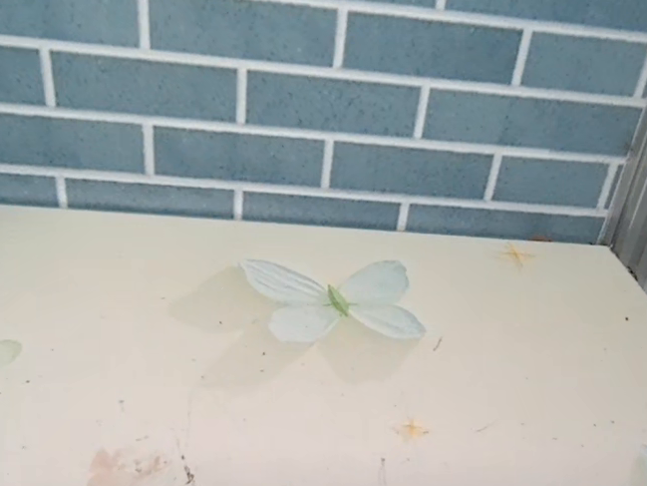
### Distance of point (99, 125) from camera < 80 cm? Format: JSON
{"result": true}

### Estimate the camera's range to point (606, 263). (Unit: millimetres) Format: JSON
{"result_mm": 491}

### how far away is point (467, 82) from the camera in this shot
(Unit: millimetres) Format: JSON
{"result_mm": 457}

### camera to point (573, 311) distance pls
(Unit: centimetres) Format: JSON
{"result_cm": 43.0}

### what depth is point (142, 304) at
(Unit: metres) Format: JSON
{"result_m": 0.384}

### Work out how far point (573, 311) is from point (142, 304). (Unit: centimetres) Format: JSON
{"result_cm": 26.9}

